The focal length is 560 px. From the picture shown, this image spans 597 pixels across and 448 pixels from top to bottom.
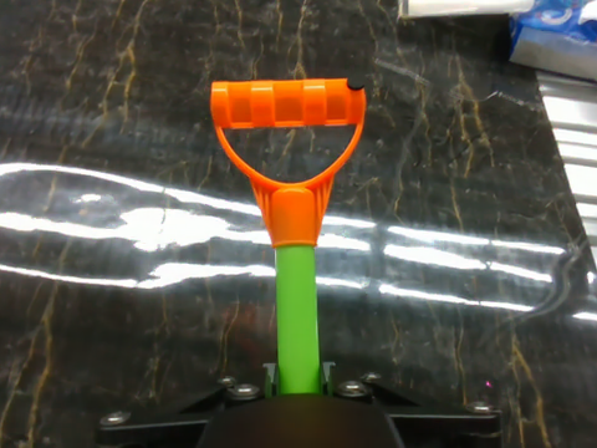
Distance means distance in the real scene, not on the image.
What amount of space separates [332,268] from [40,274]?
0.618 feet

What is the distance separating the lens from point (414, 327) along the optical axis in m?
0.363

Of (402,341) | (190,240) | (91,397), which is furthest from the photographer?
(190,240)

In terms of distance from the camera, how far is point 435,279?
0.386m

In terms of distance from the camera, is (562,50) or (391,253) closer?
(391,253)

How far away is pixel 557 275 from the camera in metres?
0.397

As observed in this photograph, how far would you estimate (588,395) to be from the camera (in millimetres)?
348

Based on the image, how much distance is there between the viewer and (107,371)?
331 millimetres

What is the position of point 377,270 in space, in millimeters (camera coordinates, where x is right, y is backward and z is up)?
(54, -385, -32)

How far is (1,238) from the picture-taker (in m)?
0.374

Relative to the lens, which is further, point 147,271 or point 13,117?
point 13,117

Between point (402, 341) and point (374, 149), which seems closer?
point (402, 341)

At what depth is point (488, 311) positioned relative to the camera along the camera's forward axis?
375 mm

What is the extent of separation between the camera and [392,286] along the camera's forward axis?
0.379 metres

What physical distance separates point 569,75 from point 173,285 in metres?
0.413

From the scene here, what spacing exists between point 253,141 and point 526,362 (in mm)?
252

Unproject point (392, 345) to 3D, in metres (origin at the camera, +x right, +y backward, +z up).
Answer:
(0.059, -0.355, -0.077)

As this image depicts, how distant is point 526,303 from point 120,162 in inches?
12.06

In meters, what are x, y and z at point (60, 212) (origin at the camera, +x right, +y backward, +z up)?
(-0.163, -0.389, 0.008)

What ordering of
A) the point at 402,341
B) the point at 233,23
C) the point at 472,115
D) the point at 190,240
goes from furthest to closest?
the point at 233,23 → the point at 472,115 → the point at 190,240 → the point at 402,341

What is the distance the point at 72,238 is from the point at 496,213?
0.998ft

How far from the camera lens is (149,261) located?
37.4 cm
